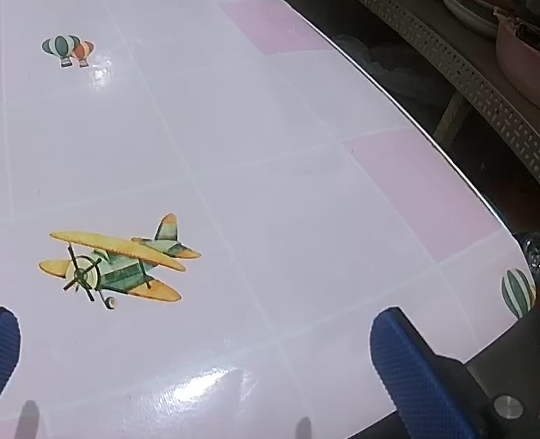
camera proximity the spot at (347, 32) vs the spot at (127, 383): The spot at (127, 383)
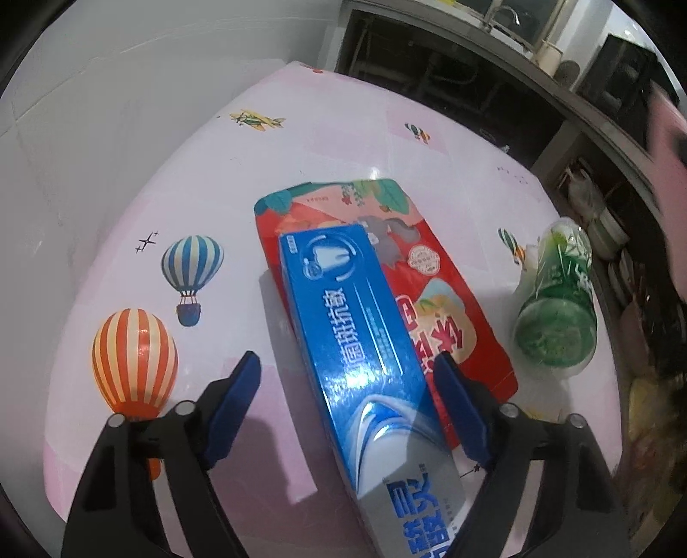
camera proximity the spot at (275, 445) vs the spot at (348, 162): The spot at (275, 445)
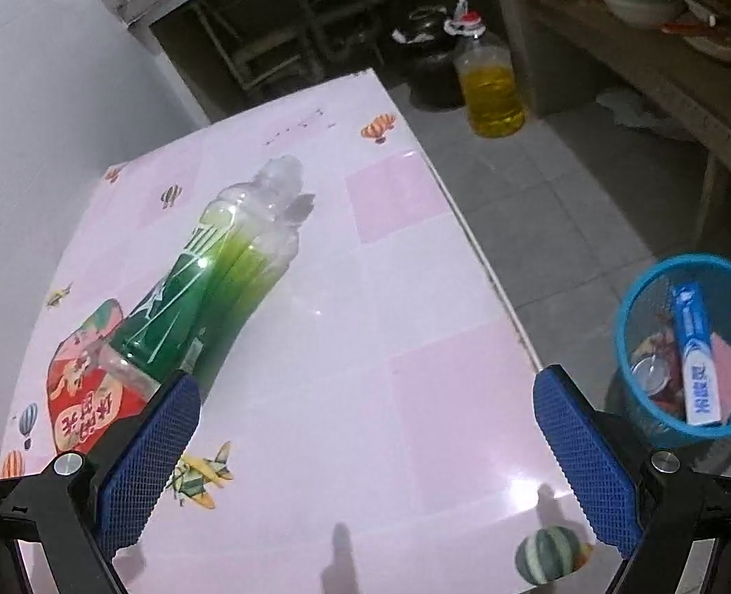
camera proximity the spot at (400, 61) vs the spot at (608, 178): The spot at (608, 178)
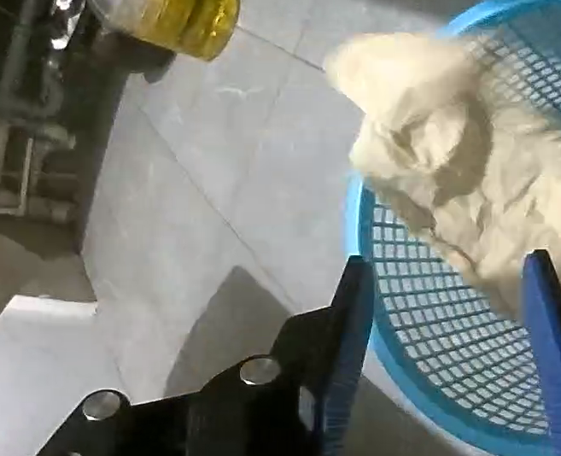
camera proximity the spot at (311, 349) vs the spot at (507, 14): The spot at (311, 349)
